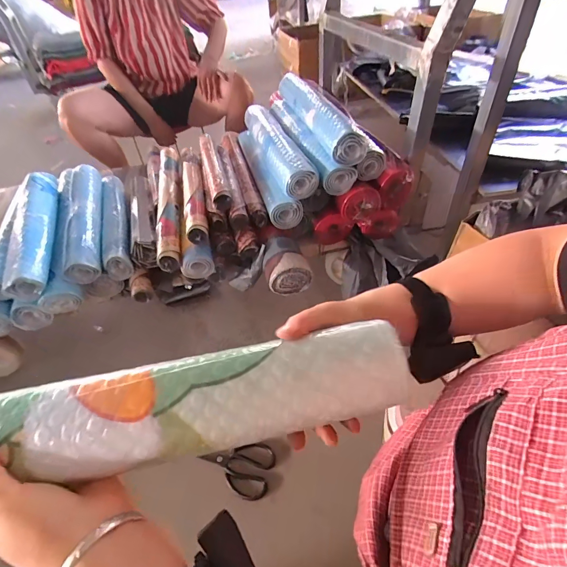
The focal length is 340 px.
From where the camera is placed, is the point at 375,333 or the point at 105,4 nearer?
the point at 375,333

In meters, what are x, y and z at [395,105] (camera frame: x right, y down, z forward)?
(0.469, -0.743, 1.420)

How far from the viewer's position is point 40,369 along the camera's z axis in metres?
1.060

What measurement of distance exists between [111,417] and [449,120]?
128.5 cm

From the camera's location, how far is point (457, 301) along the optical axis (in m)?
0.367

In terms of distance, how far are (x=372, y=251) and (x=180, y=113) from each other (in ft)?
4.229

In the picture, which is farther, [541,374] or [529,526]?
[541,374]

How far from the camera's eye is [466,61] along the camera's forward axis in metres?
1.527

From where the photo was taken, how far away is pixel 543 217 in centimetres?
64.6

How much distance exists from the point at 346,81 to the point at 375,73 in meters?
0.511

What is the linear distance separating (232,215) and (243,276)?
150mm

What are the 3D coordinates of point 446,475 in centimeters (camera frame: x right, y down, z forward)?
(11.6, 13.7, 24.3)

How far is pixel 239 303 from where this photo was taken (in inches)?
38.34

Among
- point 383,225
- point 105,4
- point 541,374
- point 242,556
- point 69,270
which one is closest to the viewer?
point 541,374

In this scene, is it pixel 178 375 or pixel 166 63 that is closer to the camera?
pixel 178 375

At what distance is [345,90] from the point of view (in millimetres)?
2071

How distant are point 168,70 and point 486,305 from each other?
63.64 inches

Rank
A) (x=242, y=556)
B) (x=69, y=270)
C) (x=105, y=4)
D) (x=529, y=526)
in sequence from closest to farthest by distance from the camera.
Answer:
(x=529, y=526), (x=242, y=556), (x=69, y=270), (x=105, y=4)

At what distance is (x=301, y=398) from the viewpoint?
0.277 metres

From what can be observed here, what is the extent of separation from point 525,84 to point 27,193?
5.436 feet

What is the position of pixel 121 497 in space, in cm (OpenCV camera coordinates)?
(-12.9, 16.9, 27.0)

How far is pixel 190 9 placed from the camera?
1.470 metres

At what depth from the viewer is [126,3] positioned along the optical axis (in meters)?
1.347
